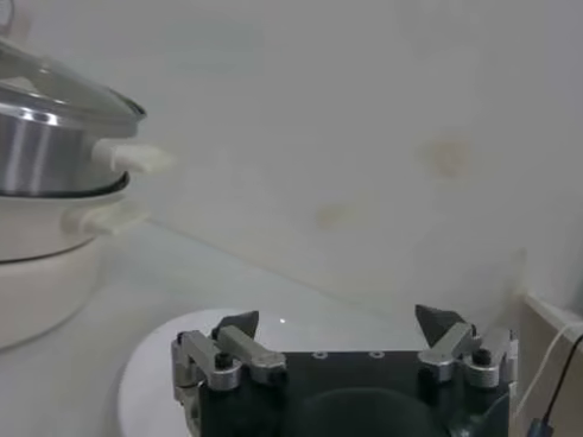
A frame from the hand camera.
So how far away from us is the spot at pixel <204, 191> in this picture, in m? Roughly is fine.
About 0.71 meters
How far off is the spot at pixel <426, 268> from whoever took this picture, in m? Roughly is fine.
About 0.70 meters
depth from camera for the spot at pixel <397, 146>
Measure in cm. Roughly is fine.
About 66 centimeters
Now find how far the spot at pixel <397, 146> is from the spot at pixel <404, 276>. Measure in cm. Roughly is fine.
About 23 centimeters
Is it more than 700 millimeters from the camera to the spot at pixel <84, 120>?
Nope
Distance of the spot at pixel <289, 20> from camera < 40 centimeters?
Nope
